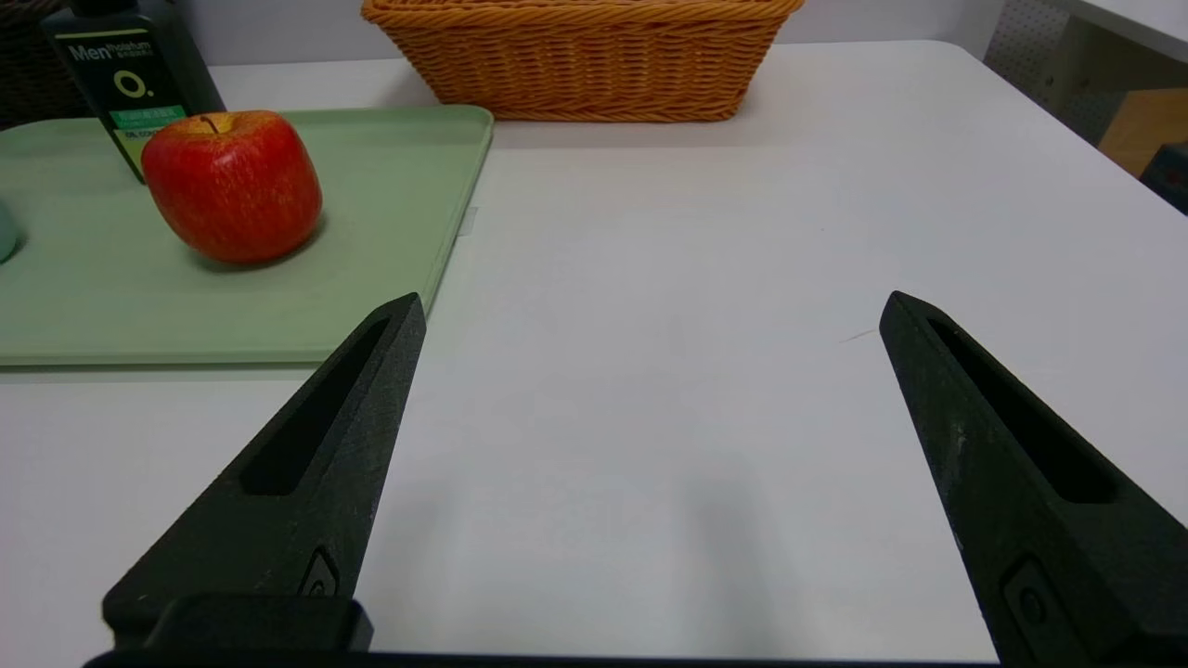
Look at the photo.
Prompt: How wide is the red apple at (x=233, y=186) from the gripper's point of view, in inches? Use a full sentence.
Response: The span of the red apple at (x=233, y=186) from edge to edge is 3.0 in.

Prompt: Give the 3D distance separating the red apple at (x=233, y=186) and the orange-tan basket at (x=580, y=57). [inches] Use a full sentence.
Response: Between the red apple at (x=233, y=186) and the orange-tan basket at (x=580, y=57), the distance is 9.1 in.

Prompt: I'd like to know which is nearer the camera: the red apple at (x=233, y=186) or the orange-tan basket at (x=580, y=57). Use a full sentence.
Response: Out of the red apple at (x=233, y=186) and the orange-tan basket at (x=580, y=57), closest to the camera is the red apple.

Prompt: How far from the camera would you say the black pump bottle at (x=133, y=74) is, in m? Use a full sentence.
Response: Seen from the camera, the black pump bottle at (x=133, y=74) lies at a depth of 0.352 m.

